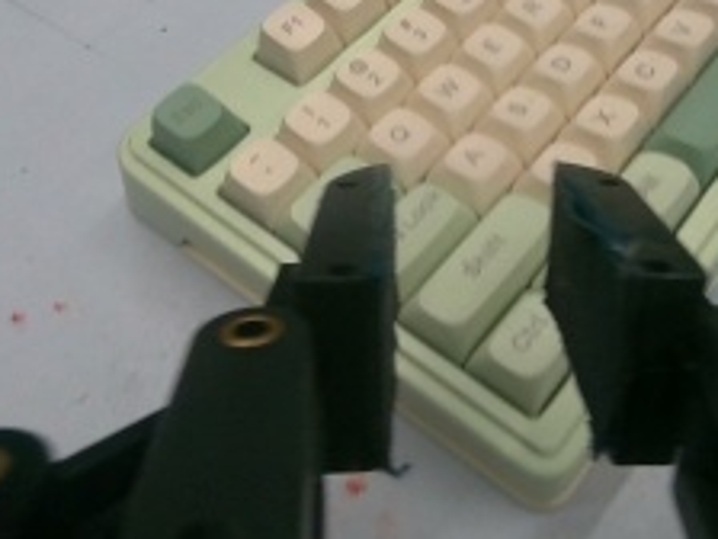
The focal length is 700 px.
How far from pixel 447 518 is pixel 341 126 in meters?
0.095

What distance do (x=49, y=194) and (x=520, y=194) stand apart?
5.92 inches

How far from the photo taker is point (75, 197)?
22.6 cm

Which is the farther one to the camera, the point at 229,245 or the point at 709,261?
the point at 229,245

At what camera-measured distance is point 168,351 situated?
0.189 metres

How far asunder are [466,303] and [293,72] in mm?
85

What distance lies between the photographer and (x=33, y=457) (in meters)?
0.065

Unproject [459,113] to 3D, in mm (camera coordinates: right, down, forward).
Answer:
(25, -39, 173)

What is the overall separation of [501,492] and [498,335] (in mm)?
38

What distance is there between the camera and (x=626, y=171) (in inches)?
6.18

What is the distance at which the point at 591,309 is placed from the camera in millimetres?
90

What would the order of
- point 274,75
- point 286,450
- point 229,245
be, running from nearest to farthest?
point 286,450, point 229,245, point 274,75

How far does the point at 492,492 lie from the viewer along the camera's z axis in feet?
0.499

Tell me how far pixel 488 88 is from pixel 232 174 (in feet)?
0.225

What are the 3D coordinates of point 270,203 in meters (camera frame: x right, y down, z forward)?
(-0.020, -0.015, 0.166)

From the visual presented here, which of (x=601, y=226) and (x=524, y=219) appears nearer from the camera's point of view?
(x=601, y=226)

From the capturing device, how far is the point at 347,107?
17.6 centimetres

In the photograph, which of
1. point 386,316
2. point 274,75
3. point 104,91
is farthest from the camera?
point 104,91

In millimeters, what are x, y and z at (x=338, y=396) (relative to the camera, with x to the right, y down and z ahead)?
(-2, 16, 87)

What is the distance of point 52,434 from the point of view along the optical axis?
0.182m

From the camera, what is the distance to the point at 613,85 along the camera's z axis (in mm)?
171

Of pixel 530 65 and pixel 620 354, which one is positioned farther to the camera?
pixel 530 65

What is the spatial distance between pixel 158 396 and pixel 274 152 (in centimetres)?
6.8
